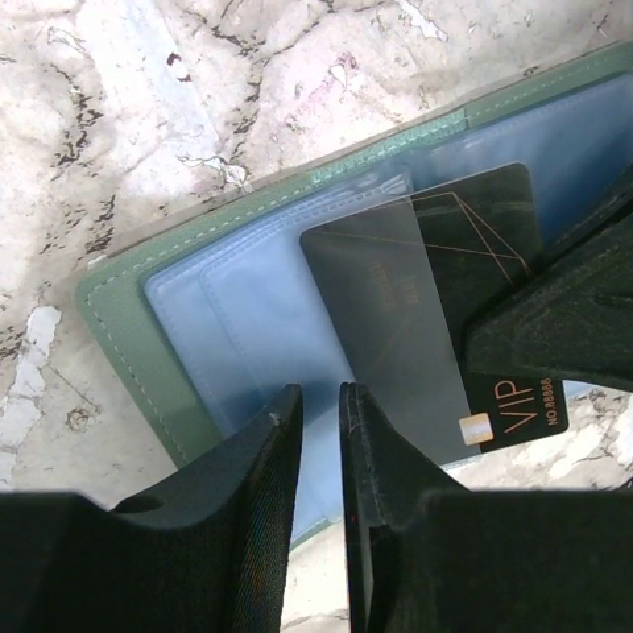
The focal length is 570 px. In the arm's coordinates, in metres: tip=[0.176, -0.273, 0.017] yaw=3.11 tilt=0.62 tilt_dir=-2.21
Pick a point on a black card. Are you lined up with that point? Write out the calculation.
Black card: at (422, 260)
Where the gripper would land if lowered vertically: (318, 391)
Gap right in the image ≈ 0.024 m
Gap up in the image ≈ 0.035 m
Image right, in the arm's axes = (cos(yaw), sin(yaw)) = (cos(3.11), sin(3.11)) = (-1.000, 0.032)
Image up, in the arm's axes = (-sin(yaw), cos(yaw)) = (-0.032, -1.000)
Move = gap right · image right + gap up · image up = 0.024 · (-1.000, 0.032) + 0.035 · (-0.032, -1.000) = (-0.025, -0.034) m
Target = tip + move = (0.176, -0.273) + (-0.025, -0.034) = (0.151, -0.307) m
Distance to move = √((-0.025)² + (-0.034)²) = 0.042 m
Lined up (within 0.02 m)? 0.042 ≥ 0.02, so no
